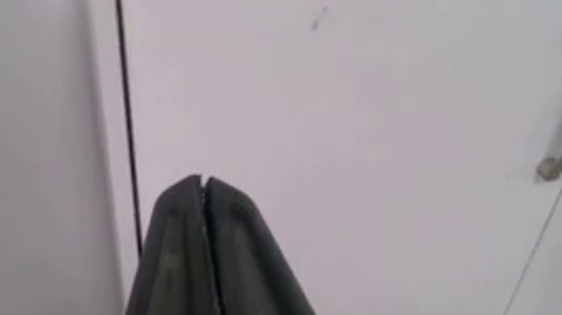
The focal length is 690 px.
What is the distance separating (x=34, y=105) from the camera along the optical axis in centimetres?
46.4

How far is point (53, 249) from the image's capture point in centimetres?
55.0

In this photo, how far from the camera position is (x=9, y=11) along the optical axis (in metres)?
0.419

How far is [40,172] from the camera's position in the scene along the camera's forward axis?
500mm

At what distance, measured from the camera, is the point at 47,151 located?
0.490m
